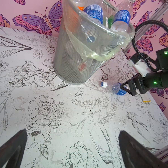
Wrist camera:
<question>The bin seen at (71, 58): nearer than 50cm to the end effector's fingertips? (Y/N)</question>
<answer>Y</answer>
